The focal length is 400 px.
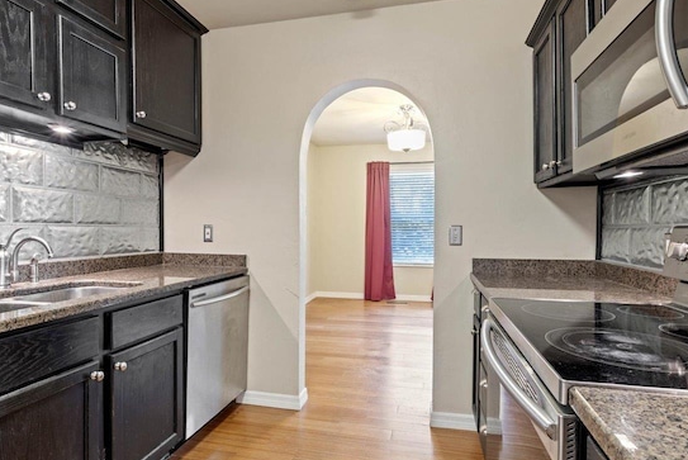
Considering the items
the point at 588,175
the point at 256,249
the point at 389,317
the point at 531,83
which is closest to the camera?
the point at 588,175

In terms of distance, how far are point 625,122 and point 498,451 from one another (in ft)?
3.39

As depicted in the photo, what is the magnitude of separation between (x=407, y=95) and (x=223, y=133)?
4.03 ft

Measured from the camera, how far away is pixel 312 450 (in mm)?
2047

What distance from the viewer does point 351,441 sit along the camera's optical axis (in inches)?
83.6

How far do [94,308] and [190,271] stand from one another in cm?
92

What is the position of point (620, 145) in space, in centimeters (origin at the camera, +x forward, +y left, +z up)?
(108, -76, 23)

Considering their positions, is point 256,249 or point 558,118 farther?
point 256,249

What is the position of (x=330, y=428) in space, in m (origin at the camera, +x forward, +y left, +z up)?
(2.26, 0.08, -1.13)

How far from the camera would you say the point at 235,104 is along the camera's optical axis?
2660 millimetres

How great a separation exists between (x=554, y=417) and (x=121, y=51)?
2.30 m

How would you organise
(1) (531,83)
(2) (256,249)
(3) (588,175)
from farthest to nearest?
1. (2) (256,249)
2. (1) (531,83)
3. (3) (588,175)

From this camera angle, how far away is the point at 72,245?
2144 millimetres

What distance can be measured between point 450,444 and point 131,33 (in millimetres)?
2694

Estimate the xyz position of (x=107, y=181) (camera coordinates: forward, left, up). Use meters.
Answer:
(2.37, 1.39, 0.28)

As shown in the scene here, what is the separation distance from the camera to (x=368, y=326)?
4.55 m

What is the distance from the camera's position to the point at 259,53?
262 centimetres

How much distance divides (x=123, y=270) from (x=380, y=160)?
4.43 metres

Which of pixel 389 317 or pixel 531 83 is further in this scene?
pixel 389 317

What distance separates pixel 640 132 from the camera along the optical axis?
0.98 meters

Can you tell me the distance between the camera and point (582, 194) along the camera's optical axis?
2.18 meters

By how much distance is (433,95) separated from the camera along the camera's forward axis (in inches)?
92.5
